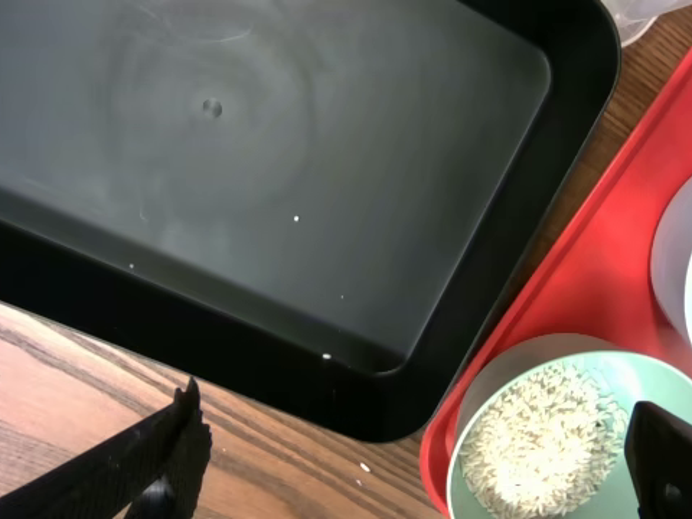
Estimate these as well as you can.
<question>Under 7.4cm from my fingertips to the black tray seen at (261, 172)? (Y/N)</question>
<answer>N</answer>
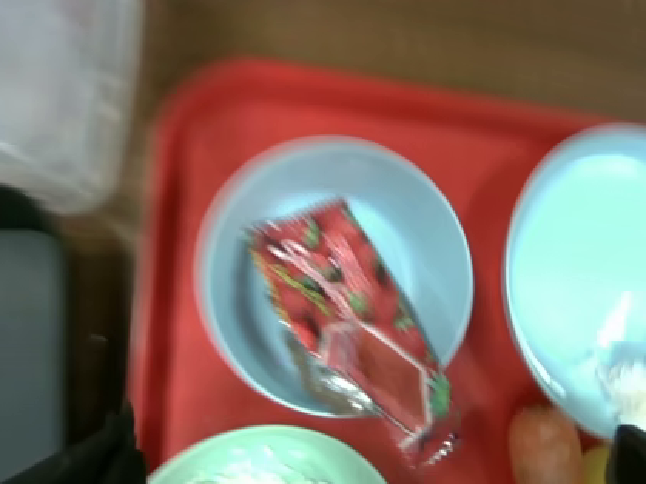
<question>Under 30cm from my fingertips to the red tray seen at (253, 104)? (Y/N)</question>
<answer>Y</answer>
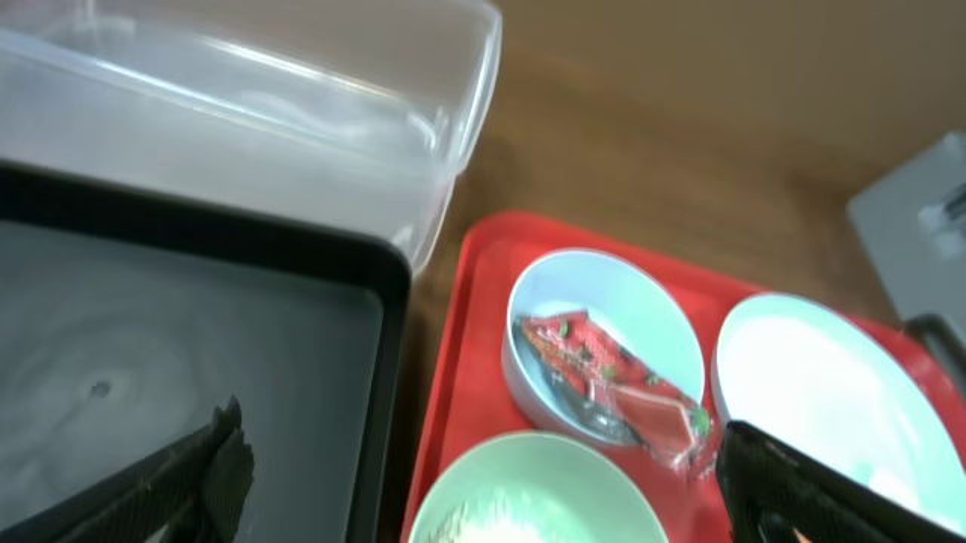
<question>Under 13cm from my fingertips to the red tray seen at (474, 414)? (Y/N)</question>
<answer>N</answer>
